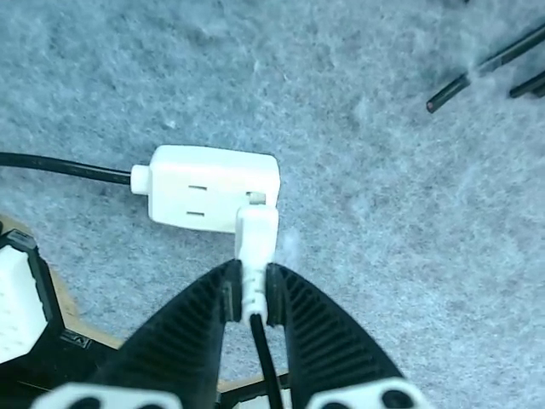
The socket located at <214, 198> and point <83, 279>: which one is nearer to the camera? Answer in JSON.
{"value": "socket located at <214, 198>"}

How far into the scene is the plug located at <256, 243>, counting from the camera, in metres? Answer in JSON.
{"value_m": 0.134}

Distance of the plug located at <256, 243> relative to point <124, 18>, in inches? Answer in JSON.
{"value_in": 3.6}

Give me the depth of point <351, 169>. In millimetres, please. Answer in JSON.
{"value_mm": 165}

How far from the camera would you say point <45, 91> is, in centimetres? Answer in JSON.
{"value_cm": 14.9}

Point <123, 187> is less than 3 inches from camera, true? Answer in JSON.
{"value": false}

